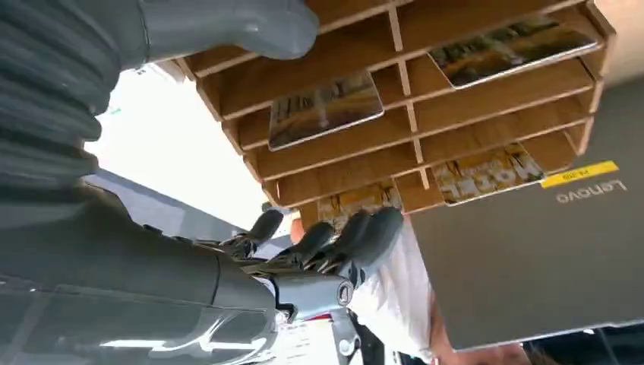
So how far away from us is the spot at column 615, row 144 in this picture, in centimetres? roughly 34 centimetres
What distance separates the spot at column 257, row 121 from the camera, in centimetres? roughly 19 centimetres
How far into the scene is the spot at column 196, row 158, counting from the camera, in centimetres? roughly 38 centimetres
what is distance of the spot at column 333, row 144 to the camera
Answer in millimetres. roughly 203 millimetres
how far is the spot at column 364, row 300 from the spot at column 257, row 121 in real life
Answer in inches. roughly 21 inches
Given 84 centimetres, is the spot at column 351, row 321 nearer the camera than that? no
